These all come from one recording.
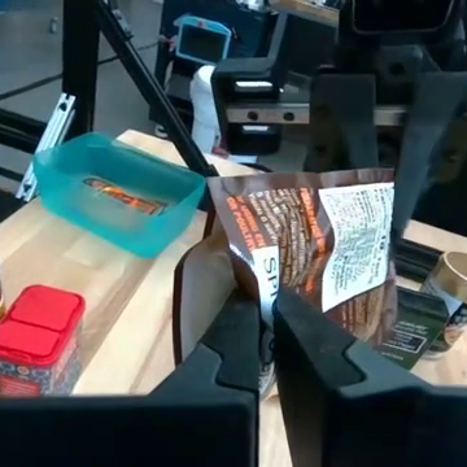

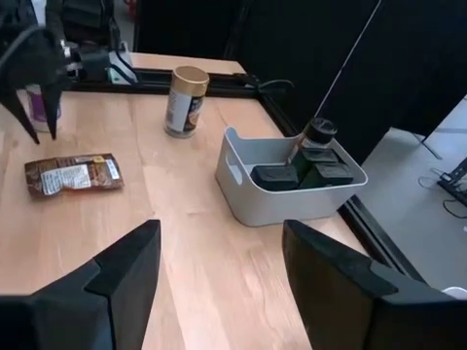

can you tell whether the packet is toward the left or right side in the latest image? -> Left
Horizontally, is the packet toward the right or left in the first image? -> Right
